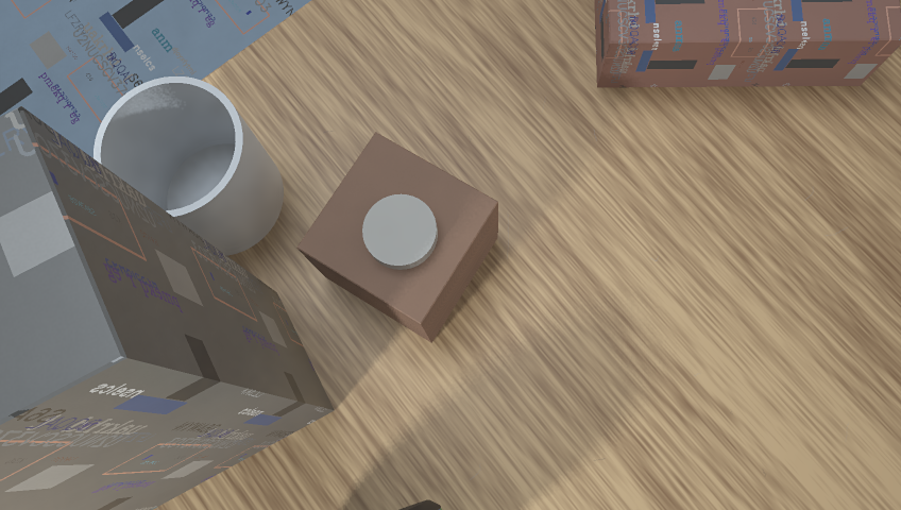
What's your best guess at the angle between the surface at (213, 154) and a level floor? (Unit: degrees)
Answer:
Roughly 0°.
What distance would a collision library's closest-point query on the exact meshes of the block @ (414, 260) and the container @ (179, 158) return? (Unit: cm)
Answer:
Roughly 4.0 cm.
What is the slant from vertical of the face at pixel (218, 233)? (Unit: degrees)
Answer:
Roughly 1°.
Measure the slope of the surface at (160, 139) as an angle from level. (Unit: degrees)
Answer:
Roughly 89°.
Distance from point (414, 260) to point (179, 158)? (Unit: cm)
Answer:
Roughly 17.1 cm.
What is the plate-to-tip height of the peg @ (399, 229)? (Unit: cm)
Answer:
Roughly 0.8 cm.
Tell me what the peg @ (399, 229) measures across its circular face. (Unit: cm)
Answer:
Roughly 3.4 cm.
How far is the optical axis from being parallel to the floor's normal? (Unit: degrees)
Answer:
Roughly 15°.
